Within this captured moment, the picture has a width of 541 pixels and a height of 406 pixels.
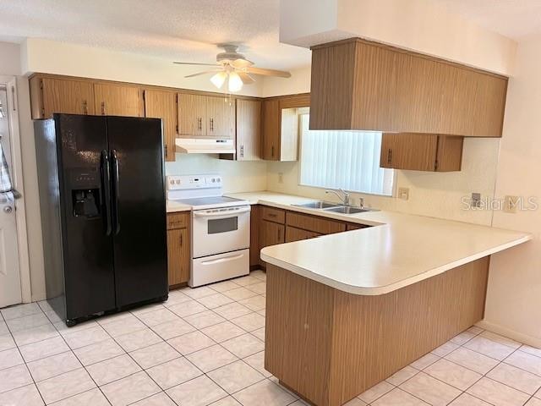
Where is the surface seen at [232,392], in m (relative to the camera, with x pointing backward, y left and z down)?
(-2.44, 0.23, 1.16)

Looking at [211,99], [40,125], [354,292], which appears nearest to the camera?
[354,292]

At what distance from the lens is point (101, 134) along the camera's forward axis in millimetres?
3219

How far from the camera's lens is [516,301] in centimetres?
314

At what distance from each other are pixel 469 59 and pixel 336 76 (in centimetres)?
109

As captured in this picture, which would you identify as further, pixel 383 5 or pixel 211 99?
pixel 211 99

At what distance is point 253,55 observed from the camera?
3789 millimetres

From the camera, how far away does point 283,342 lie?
2.41 meters

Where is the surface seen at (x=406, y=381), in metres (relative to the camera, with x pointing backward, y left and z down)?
(-2.58, -0.88, 1.16)

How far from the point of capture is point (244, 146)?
4777 mm

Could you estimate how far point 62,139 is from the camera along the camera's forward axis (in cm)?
306

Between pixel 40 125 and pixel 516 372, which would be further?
pixel 40 125

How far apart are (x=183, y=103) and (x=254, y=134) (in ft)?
3.28

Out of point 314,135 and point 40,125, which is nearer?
point 40,125

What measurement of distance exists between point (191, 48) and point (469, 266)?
2.96 metres

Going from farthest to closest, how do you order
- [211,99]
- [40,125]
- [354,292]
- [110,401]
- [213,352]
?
1. [211,99]
2. [40,125]
3. [213,352]
4. [110,401]
5. [354,292]

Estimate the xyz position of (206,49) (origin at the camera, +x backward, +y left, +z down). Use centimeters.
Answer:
(-354, 57, -137)

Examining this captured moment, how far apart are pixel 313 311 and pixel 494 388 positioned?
1.35 meters

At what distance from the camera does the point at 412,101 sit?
2342 millimetres

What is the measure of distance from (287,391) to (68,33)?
10.1 ft

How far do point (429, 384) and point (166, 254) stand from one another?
2.42m

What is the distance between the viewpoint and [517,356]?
2.90m

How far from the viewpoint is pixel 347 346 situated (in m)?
2.21
